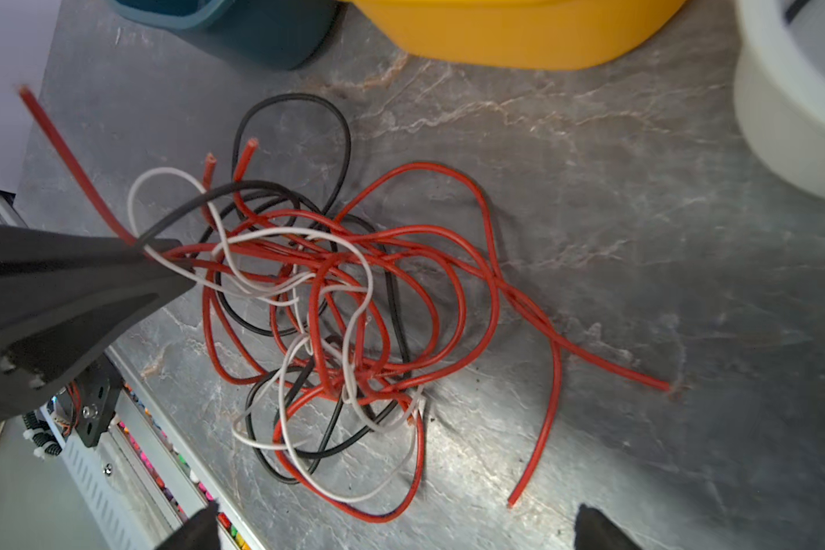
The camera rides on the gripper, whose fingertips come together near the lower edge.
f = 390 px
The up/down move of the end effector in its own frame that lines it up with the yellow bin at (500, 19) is 110 mm up.
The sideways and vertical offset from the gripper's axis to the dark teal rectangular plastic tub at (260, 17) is 67 mm to the left and 122 mm up.
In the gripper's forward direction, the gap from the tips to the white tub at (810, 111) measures 27 mm.
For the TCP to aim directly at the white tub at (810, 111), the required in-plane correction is 87 mm to the right and 85 mm up.
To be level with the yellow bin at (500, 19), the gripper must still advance 97 mm.
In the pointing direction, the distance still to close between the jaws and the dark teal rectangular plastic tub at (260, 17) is 179 mm.
